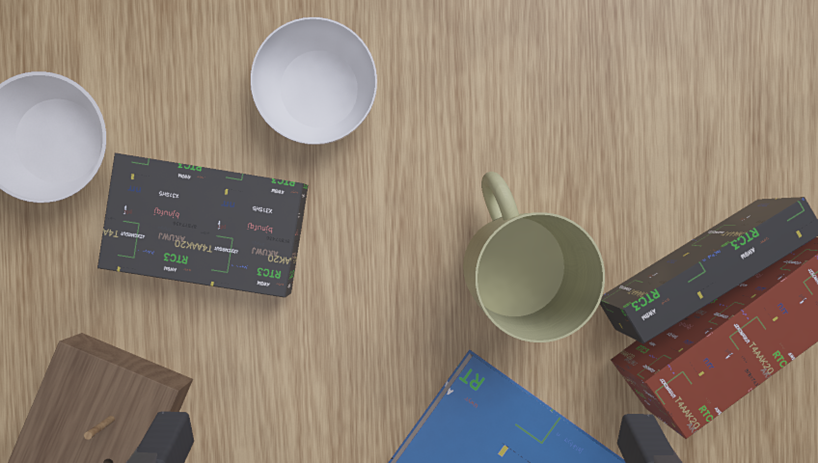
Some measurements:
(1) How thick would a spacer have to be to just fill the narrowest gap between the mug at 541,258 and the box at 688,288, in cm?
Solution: approximately 2.6 centimeters
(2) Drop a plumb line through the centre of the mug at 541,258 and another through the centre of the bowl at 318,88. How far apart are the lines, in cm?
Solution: approximately 18.5 centimeters
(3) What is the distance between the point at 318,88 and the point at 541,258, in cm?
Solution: approximately 19.6 centimeters
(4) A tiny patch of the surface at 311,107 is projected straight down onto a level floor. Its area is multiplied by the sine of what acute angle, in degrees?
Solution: approximately 90°
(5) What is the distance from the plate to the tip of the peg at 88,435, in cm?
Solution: approximately 2.8 centimeters
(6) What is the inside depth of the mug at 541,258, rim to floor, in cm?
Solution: approximately 7.0 centimeters
